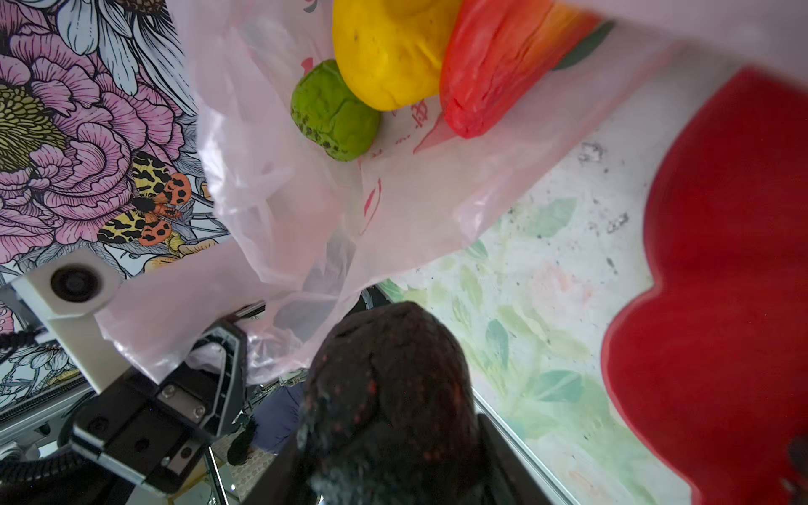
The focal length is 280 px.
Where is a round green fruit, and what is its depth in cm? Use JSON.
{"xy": [335, 111], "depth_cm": 20.9}
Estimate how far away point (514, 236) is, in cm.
19.3
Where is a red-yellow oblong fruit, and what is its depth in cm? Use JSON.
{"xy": [502, 65], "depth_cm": 12.1}
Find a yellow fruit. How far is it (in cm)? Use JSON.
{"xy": [385, 49], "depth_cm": 13.8}
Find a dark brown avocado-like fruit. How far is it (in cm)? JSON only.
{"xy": [385, 393], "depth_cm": 7.0}
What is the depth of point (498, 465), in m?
0.072
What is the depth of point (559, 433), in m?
0.231
